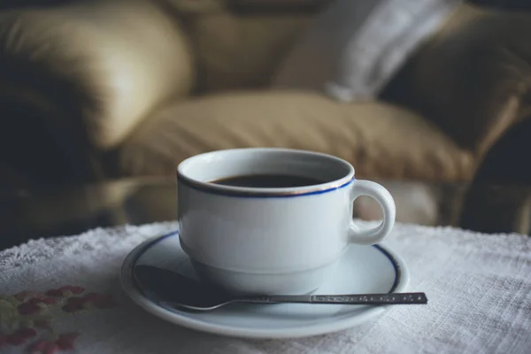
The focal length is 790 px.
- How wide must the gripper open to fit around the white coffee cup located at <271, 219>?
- Approx. 7.1 cm
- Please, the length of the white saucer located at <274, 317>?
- Approx. 13.5 cm
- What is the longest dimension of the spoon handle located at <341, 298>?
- Approx. 9.2 cm
